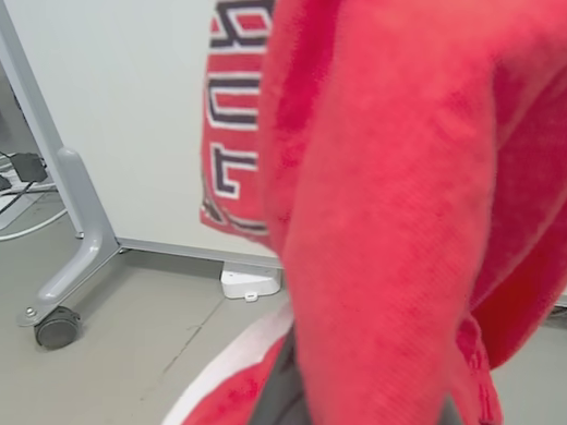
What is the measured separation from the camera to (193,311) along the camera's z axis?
2.813 ft

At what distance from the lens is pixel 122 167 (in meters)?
0.829

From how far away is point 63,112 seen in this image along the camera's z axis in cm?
81.7

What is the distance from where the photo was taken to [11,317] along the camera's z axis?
921 millimetres

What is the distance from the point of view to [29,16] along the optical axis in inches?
29.29

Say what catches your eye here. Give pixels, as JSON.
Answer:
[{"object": "red jersey", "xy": [429, 145]}]

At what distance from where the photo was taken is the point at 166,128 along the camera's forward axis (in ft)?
2.474

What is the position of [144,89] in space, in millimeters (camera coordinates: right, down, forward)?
(-176, -157, 734)

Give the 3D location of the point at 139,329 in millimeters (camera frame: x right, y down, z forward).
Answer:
(-220, 181, 842)

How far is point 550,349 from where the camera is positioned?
66.7cm

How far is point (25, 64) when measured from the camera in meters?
0.794

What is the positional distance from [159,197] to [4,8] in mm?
306
